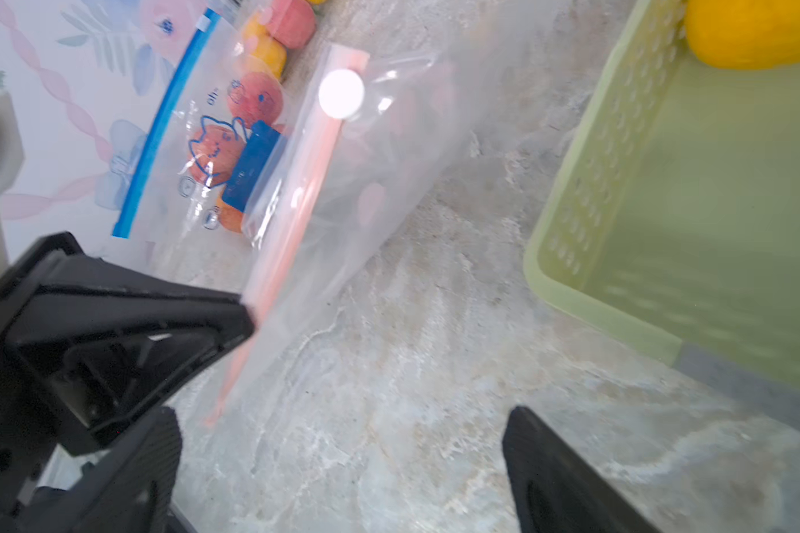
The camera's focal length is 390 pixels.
Estimate the distance between the fingertips and the pale green basket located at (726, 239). Measure in mm. Digits only.
240
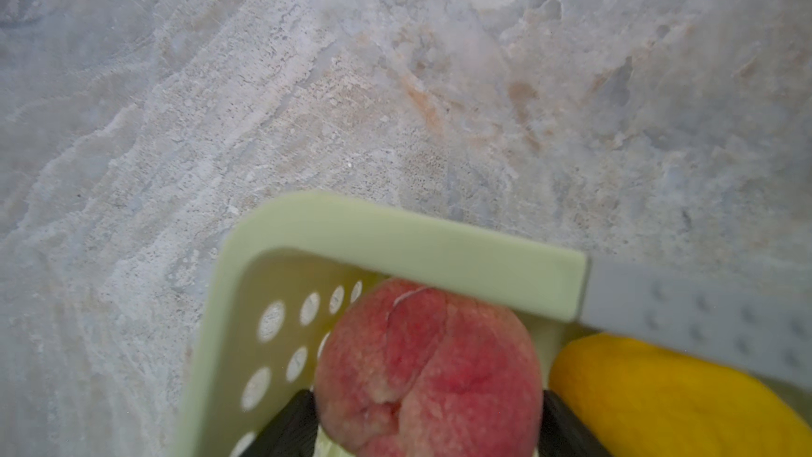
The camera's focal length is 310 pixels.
Estimate the distance between the fingertips and the peach located at (428, 375). Measure in mm. Digits only.
25
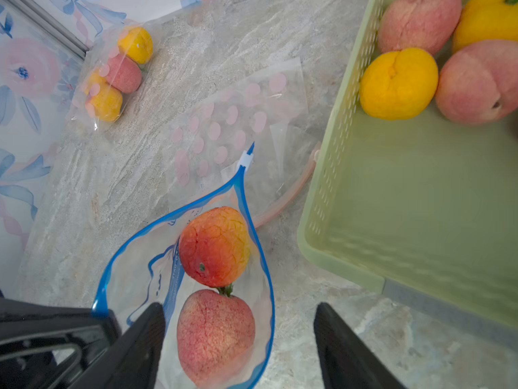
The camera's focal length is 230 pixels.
Estimate the distance between the fingertips and the basket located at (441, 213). Measure in mm. Digits only.
236
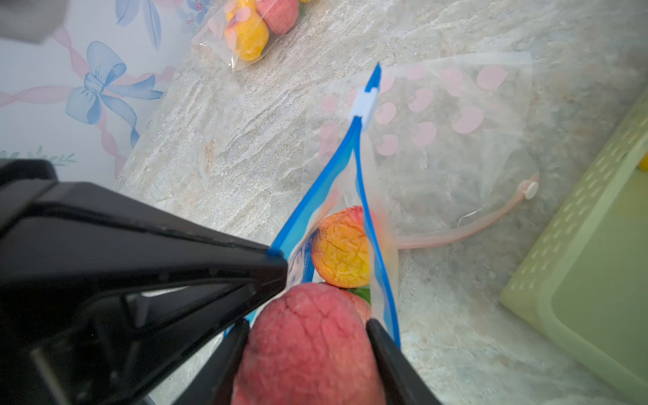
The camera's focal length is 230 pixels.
Estimate the distance between the fingertips and the bag located at (457, 170). Measure in mm. Digits only.
233
